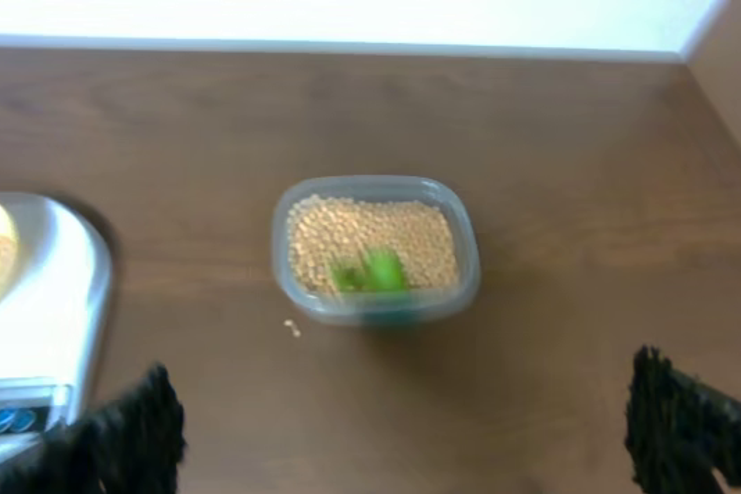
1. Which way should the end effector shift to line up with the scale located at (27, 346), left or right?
left
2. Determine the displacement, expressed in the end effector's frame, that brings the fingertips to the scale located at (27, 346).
left: 276 mm / down: 134 mm / forward: 199 mm
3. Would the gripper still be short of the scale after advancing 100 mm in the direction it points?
yep
